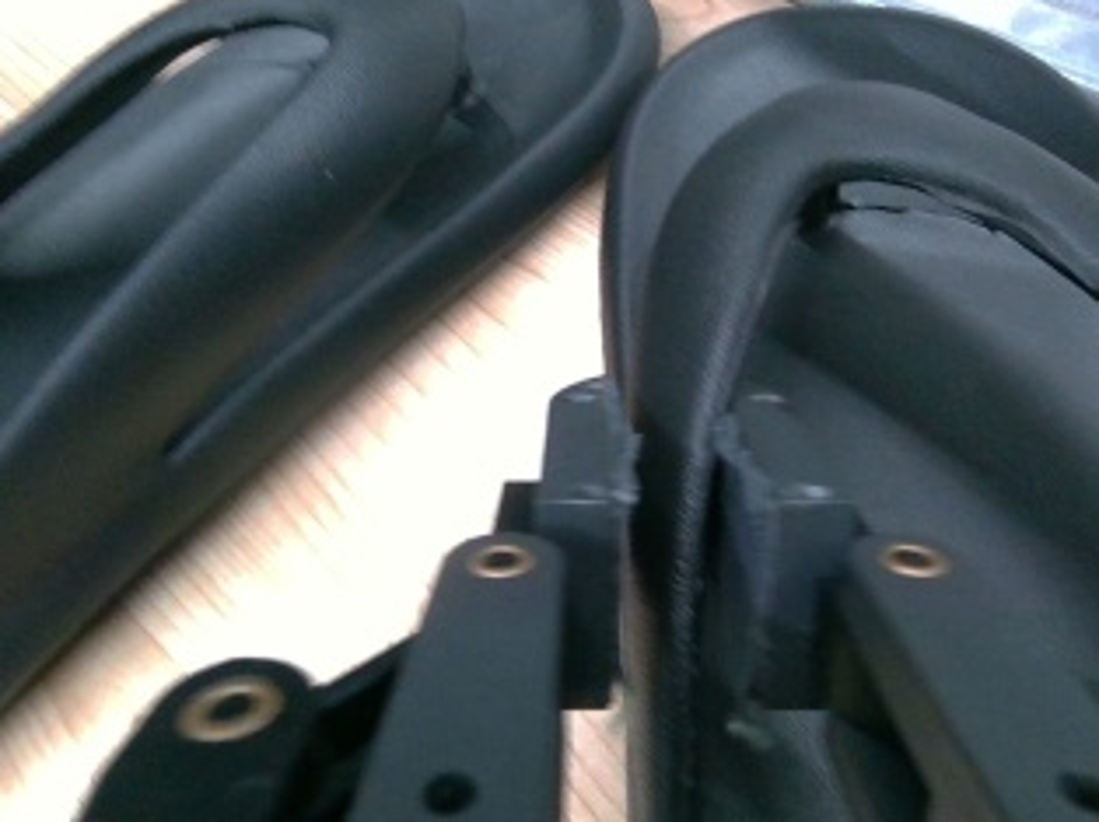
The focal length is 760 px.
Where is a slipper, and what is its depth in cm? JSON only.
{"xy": [162, 271], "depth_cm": 12.8}
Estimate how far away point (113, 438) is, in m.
0.136
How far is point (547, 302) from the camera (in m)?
0.179
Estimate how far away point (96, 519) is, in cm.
14.2
